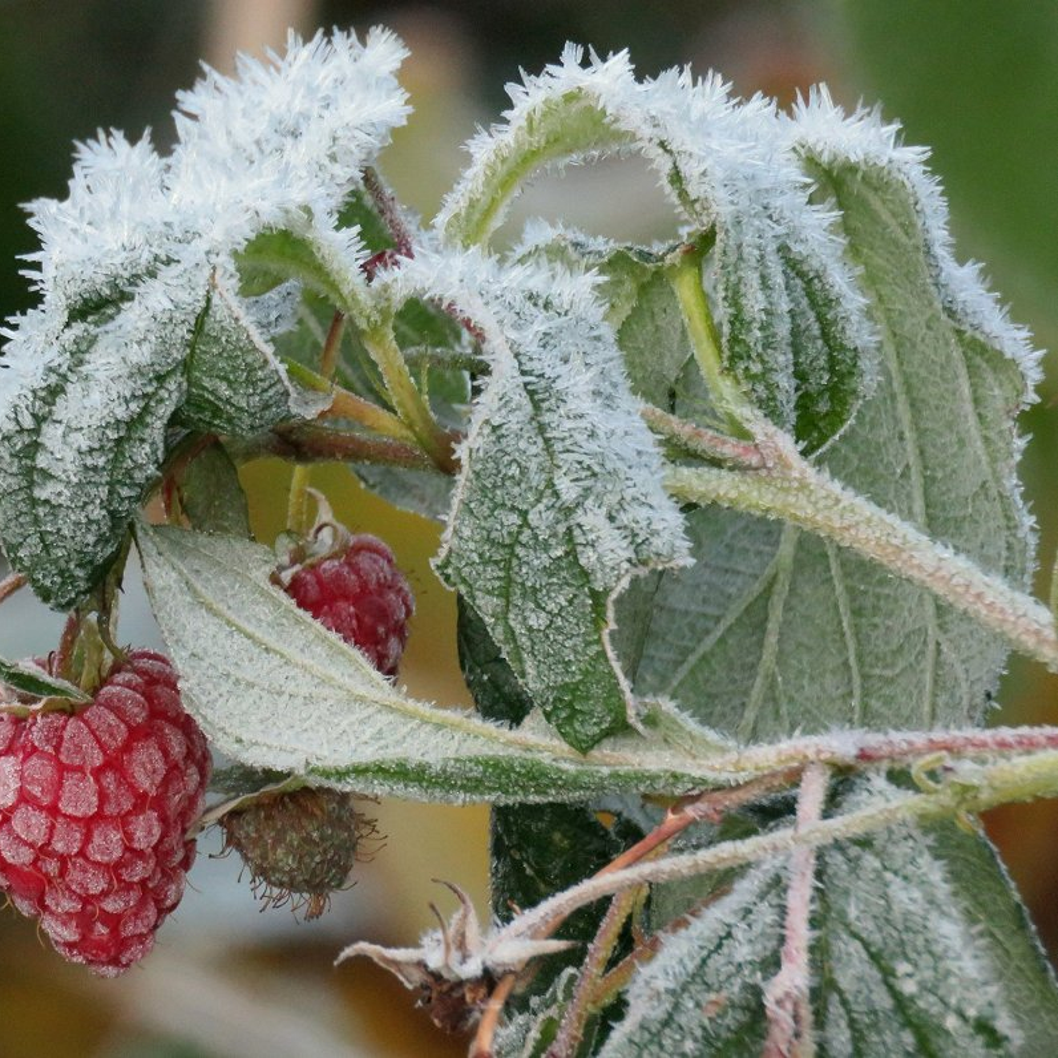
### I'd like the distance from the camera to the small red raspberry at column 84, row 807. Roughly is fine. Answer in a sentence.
The small red raspberry at column 84, row 807 lies at roughly 16 cm from the camera.

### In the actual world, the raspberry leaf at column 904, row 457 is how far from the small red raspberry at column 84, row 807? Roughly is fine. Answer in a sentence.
Between the raspberry leaf at column 904, row 457 and the small red raspberry at column 84, row 807, the distance is 6 cm.

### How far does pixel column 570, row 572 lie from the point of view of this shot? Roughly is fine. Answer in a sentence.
The distance between the lens and pixel column 570, row 572 is 14 cm.

